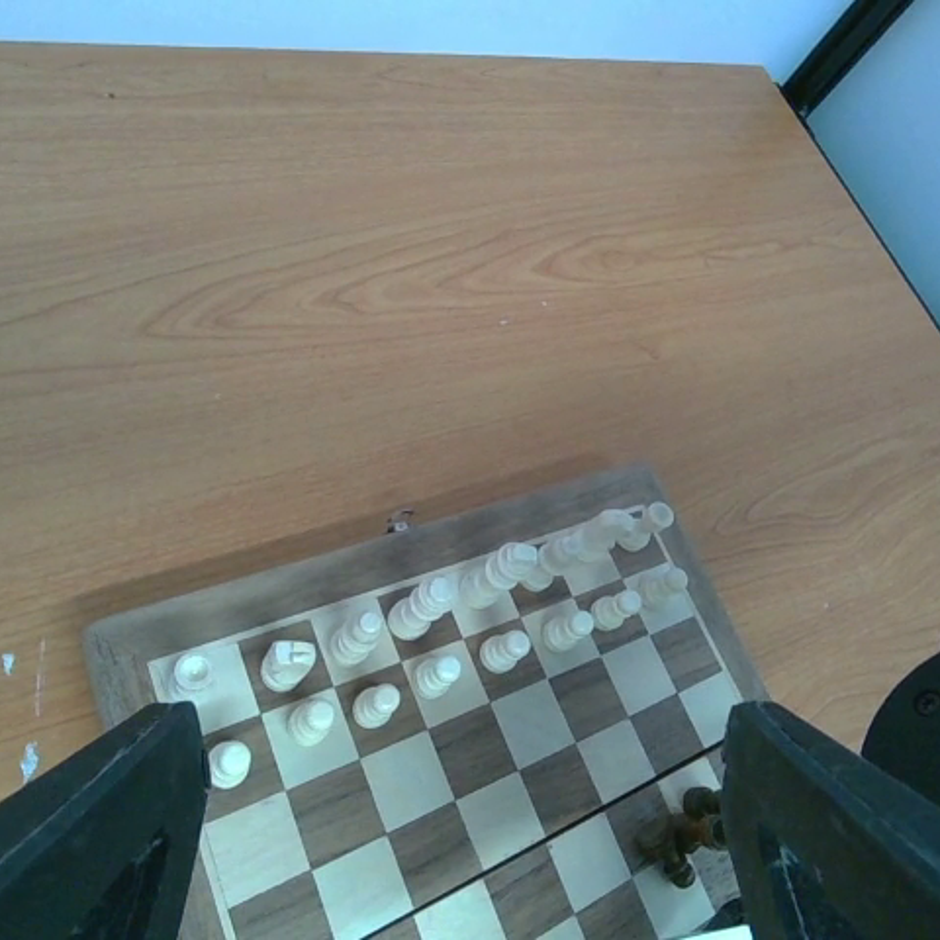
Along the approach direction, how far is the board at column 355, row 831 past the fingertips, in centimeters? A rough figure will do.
13 cm
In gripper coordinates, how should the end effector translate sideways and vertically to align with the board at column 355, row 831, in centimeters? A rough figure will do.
Left by 4 cm and down by 17 cm
